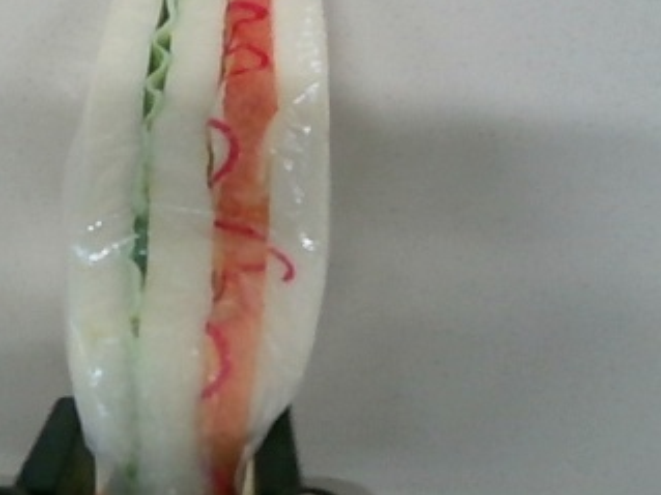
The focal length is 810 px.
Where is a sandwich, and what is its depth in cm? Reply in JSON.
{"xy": [199, 235], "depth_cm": 14.9}
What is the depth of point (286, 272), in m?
0.149
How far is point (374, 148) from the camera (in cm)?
21.3
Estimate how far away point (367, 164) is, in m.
0.214
